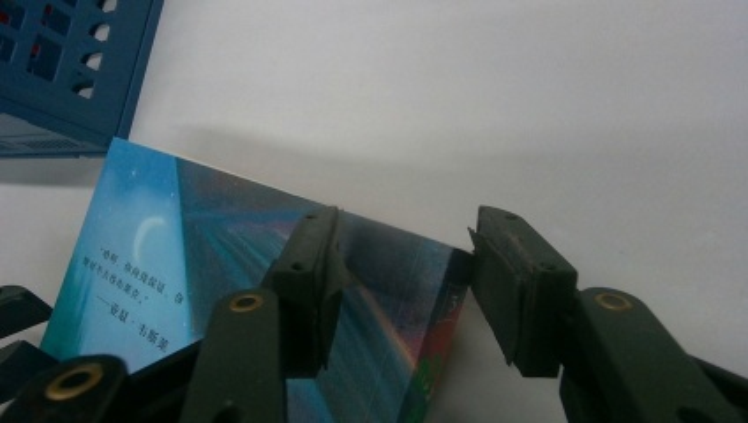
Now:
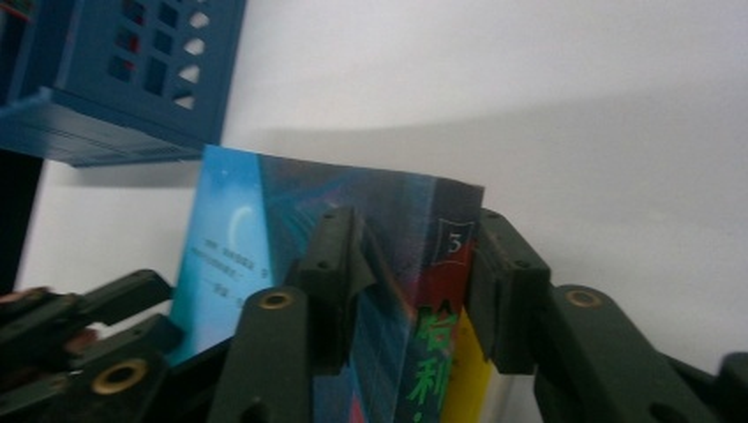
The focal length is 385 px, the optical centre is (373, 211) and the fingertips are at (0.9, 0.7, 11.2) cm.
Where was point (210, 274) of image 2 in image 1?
[106, 291]
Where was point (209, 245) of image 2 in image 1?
[106, 257]
